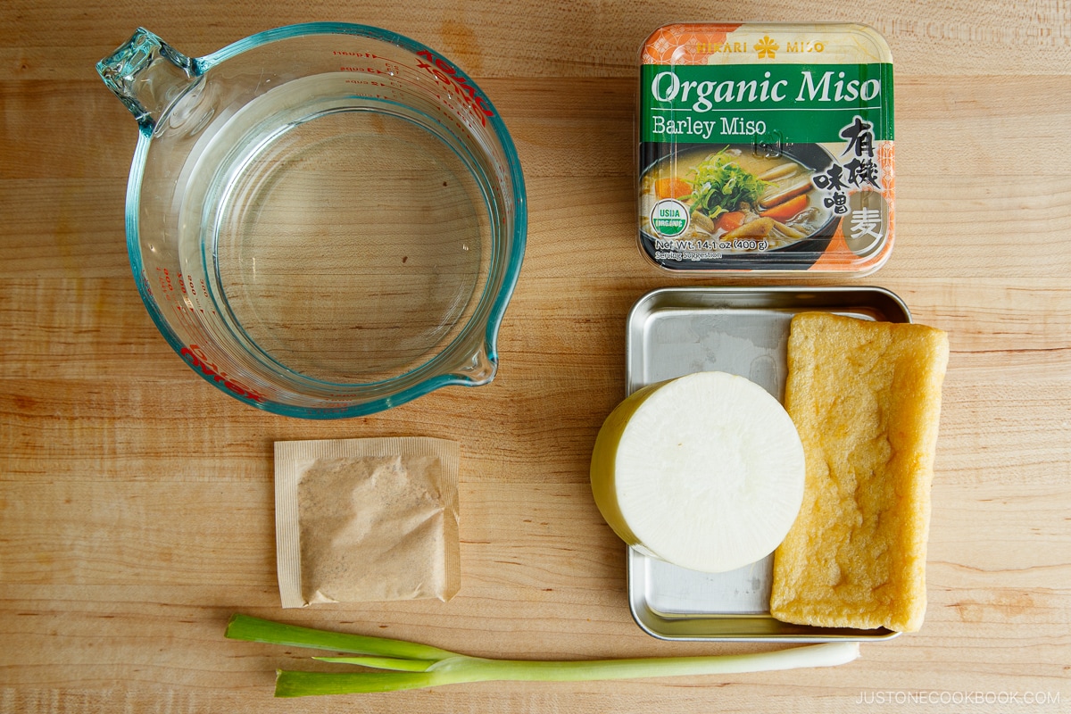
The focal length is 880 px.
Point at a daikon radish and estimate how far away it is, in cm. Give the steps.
Position in the image: (701, 472)
Endpoints: (591, 460), (801, 483)
Apparent span = √((801 − 591)² + (483 − 460)²) = 211 px
Actual span ≈ 8.8 cm
Depth = focal length × actual span ÷ apparent span = 880 × 8.8 ÷ 211 = 36.7 cm
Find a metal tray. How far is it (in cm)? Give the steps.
Position in the image: (760, 361)
Endpoints: (709, 637), (744, 287)
Apparent span = √((744 − 709)² + (637 − 287)²) = 352 px
Actual span ≈ 16.2 cm
Depth = focal length × actual span ÷ apparent span = 880 × 16.2 ÷ 352 = 40.5 cm
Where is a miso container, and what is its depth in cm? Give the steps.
Position in the image: (766, 150)
Endpoints: (639, 103), (892, 195)
Apparent span = √((892 − 639)² + (195 − 103)²) = 269 px
Actual span ≈ 11.4 cm
Depth = focal length × actual span ÷ apparent span = 880 × 11.4 ÷ 269 = 37.3 cm
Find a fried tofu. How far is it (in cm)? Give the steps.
Position in the image: (860, 471)
Endpoints: (850, 626), (871, 321)
Apparent span = √((871 − 850)² + (626 − 321)²) = 306 px
Actual span ≈ 13.6 cm
Depth = focal length × actual span ÷ apparent span = 880 × 13.6 ÷ 306 = 39.1 cm
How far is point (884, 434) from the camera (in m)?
0.395
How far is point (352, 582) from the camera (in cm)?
40.4
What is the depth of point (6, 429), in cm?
41.2
